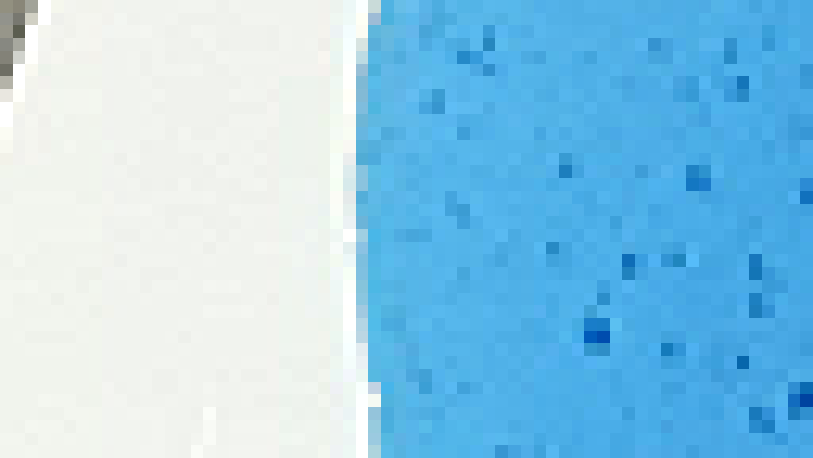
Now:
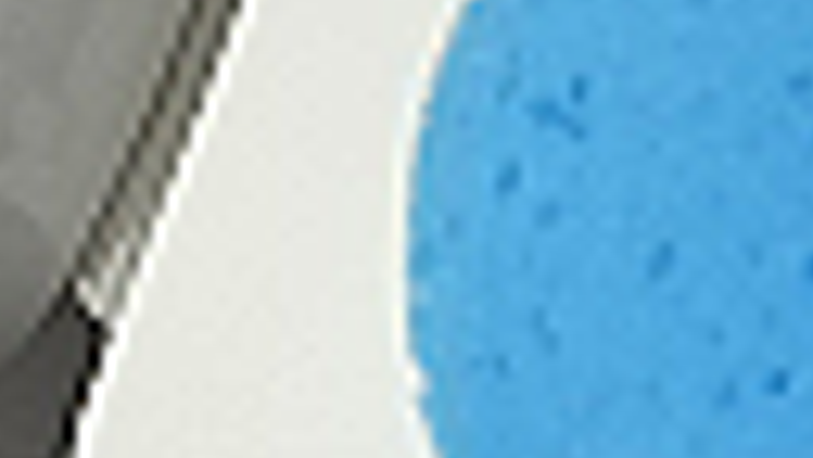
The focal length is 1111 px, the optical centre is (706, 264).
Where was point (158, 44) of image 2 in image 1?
out of view
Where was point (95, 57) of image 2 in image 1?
out of view
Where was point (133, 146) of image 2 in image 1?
out of view
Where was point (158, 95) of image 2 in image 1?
out of view
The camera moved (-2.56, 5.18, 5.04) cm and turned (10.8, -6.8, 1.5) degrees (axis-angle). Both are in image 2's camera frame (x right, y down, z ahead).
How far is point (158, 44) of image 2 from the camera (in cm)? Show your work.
Same point in image 1: out of view, so can't triangulate
Depth ≈ 44.0 cm
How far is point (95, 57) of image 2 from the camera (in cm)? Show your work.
Same point in image 1: out of view, so can't triangulate
Depth ≈ 42.3 cm
